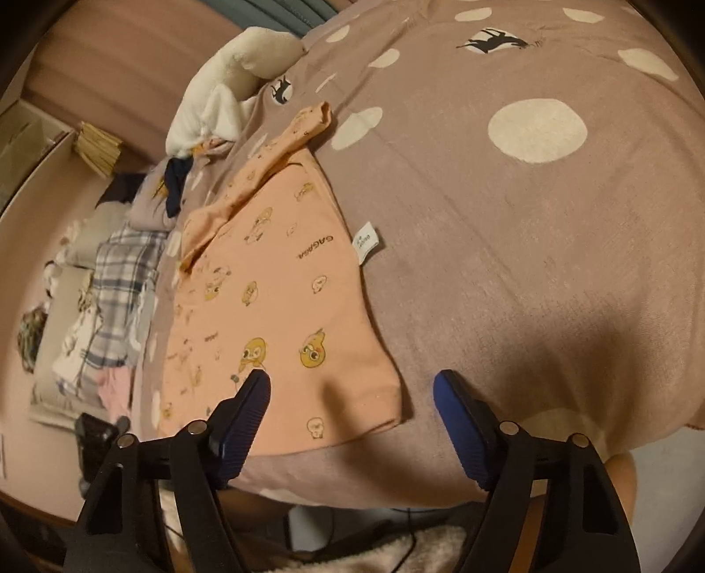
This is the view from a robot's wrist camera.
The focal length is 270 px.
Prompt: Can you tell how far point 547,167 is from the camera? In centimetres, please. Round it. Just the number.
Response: 10

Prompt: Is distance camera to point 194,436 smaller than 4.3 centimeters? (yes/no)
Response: no

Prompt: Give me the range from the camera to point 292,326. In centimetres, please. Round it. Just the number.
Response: 17

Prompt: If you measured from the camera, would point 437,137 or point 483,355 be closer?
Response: point 483,355

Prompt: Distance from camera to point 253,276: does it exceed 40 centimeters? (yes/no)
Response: no

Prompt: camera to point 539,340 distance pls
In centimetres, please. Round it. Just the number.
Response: 9

